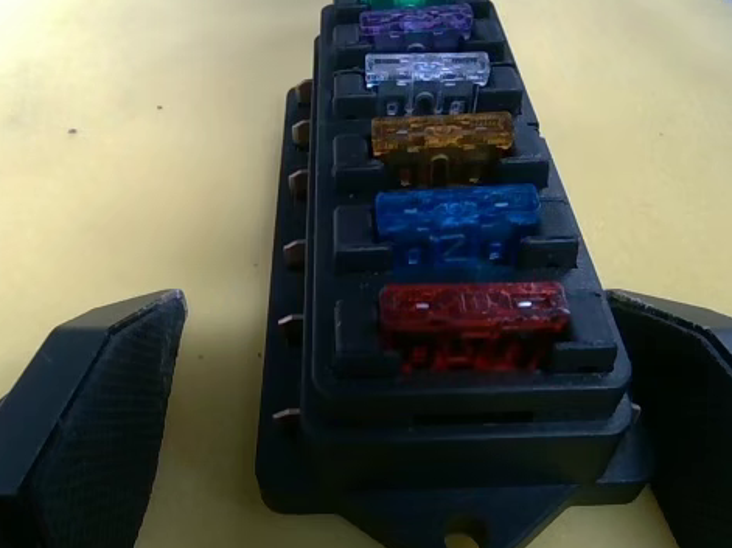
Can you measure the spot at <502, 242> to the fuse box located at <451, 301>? It's about 15 mm.
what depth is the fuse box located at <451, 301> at It's roughly 75 mm from the lens.
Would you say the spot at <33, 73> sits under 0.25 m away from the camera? Yep.
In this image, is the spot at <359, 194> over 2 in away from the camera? Yep.
